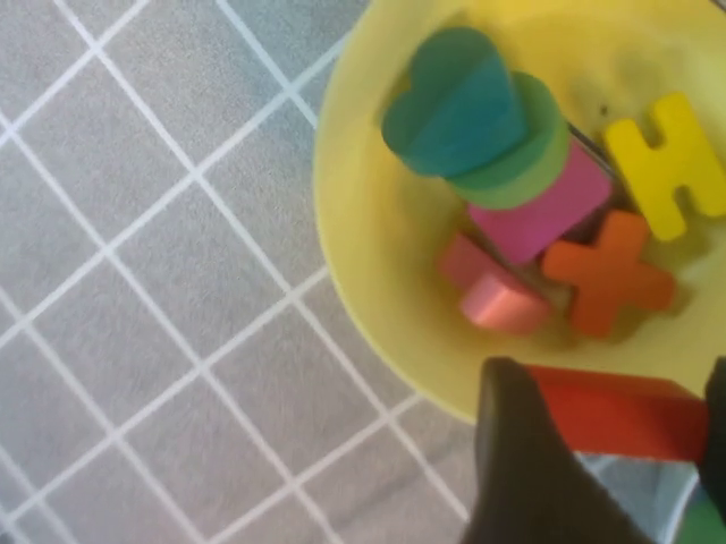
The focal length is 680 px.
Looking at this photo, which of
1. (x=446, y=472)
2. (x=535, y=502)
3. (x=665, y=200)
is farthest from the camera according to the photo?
(x=446, y=472)

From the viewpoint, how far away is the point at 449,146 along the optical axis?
0.557 feet

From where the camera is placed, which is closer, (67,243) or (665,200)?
(665,200)

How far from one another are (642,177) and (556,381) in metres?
0.085

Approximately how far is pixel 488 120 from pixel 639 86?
53 mm

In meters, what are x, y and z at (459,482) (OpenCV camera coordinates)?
(0.034, 0.064, 0.218)

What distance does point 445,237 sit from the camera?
0.203 metres

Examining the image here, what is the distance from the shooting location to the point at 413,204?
202mm

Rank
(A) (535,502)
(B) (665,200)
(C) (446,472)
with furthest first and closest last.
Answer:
(C) (446,472), (B) (665,200), (A) (535,502)

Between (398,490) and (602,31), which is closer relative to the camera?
(602,31)

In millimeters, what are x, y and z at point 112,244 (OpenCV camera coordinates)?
(-79, -12, 225)

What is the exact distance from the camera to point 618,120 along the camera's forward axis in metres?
0.192

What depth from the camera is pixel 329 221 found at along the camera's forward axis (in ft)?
0.545

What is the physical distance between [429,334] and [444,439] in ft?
0.169

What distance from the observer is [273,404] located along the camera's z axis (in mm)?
224

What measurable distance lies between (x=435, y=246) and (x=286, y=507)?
0.333 ft

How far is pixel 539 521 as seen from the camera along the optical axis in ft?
0.223

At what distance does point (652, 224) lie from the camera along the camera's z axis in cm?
18.2

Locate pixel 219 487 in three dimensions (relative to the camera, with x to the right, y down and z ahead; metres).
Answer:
(-0.045, 0.070, 0.232)

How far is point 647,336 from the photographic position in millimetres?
182

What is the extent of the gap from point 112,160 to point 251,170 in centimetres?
4.6

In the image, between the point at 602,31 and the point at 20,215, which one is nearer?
the point at 602,31
